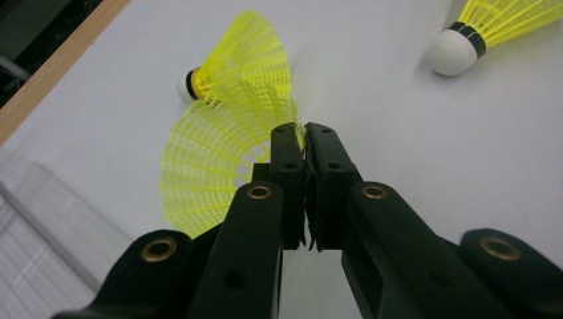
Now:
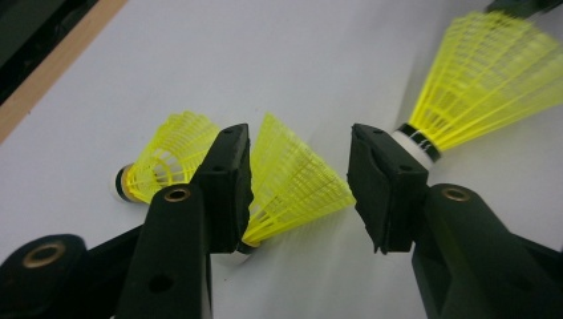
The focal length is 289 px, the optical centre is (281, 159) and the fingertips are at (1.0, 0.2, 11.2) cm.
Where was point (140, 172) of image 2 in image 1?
[206, 76]
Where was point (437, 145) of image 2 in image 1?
[484, 38]
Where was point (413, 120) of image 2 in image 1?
[462, 17]
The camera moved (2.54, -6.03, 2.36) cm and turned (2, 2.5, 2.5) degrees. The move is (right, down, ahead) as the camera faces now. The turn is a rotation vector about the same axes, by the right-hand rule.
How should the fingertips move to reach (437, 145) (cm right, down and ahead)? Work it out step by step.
In image 1: (484, 38)
Lens distortion: small
Without the rotation = (484, 38) rotated by (-2, -2.5, -2.5) degrees = (458, 45)
Disparity in y = 45 - 145 = -100 px
Pixels from centre = 45 - 159 = -114 px
Depth = (focal length * move down - pixels from centre * move ahead) / disparity = (289 * (-6.03) - (-114) * 2.36) / (-100) = (-1742.67 - (-269.04)) / (-100) = -1473.63 / (-100) = 14.7 cm
Right of the camera = (x - centre x) * depth / focal length = (437 - 281) * 14.7 / 289 = 7.9 cm
Down from the camera = (y - centre y) * depth / focal length = (145 - 159) * 14.7 / 289 = -0.7 cm
Offset = (right, down, depth) - fingertips = (7.9, -0.7, 14.7) - (1.0, 0.2, 11.2) = (6.9, -0.9, 3.5) cm
Between the fingers? no
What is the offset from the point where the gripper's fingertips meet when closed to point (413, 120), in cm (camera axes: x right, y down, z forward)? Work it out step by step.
In image 1: (462, 17)
Lens distortion: small
Without the rotation = (462, 17) rotated by (-2, -2.5, -2.5) degrees = (436, 26)
Disparity in y = 26 - 120 = -94 px
Pixels from centre = 26 - 159 = -133 px
Depth = (focal length * move down - pixels from centre * move ahead) / disparity = (289 * (-6.03) - (-133) * 2.36) / (-94) = (-1742.67 - (-313.88)) / (-94) = -1428.79 / (-94) = 15.2 cm
Right of the camera = (x - centre x) * depth / focal length = (413 - 281) * 15.2 / 289 = 6.9 cm
Down from the camera = (y - centre y) * depth / focal length = (120 - 159) * 15.2 / 289 = -2.1 cm
Offset = (right, down, depth) - fingertips = (6.9, -2.1, 15.2) - (1.0, 0.2, 11.2) = (5.9, -2.3, 4.0) cm
Between the fingers? no
